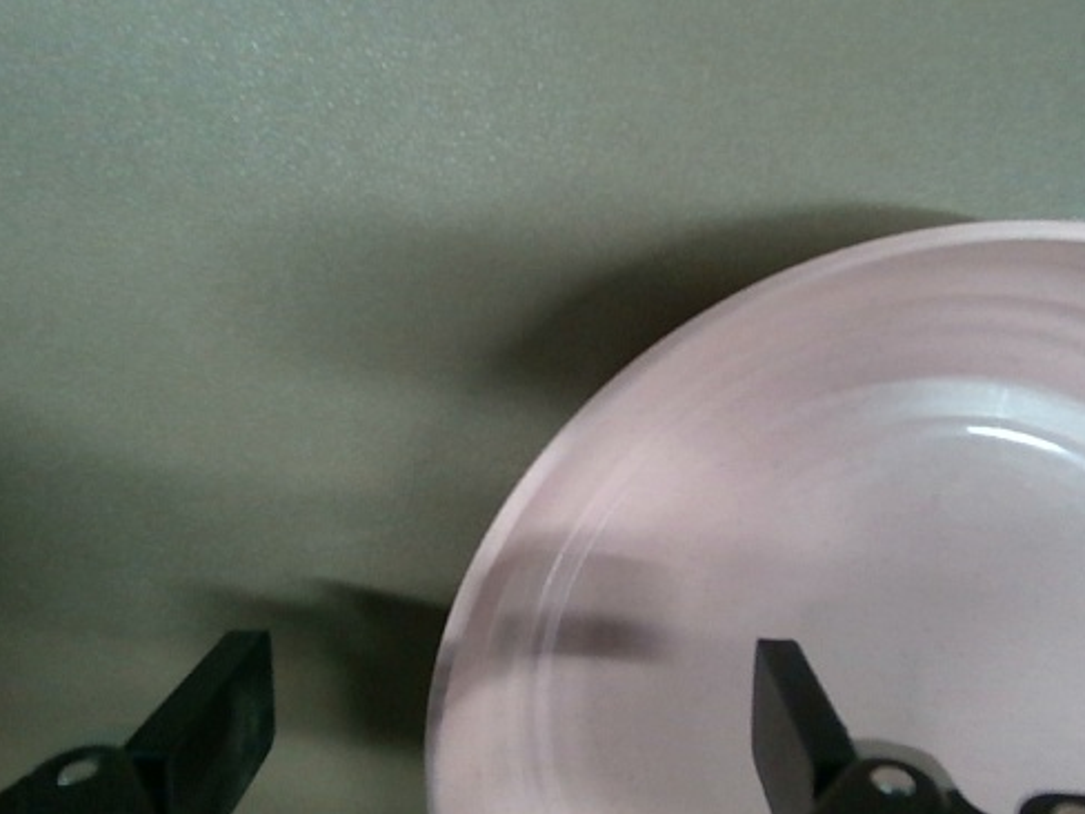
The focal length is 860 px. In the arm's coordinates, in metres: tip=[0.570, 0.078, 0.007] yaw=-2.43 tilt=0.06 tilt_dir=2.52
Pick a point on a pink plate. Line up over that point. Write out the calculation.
Pink plate: at (963, 459)
Going straight down, the gripper lands at: (513, 681)
Gap right in the image ≈ 0.088 m
Gap up in the image ≈ 0.041 m
Image right, in the arm's axes = (cos(yaw), sin(yaw)) = (cos(-2.43), sin(-2.43)) = (-0.757, -0.653)
Image up, in the arm's axes = (-sin(yaw), cos(yaw)) = (0.653, -0.757)
Move = gap right × image right + gap up × image up = 0.088 × (-0.757, -0.653) + 0.041 × (0.653, -0.757) = (-0.040, -0.089) m
Target = tip + move = (0.570, 0.078) + (-0.040, -0.089) = (0.530, -0.011) m
Length of the move = √((-0.040)² + (-0.089)²) = 0.098 m
Already lined up (within 0.02 m)? 0.098 ≥ 0.02, so no
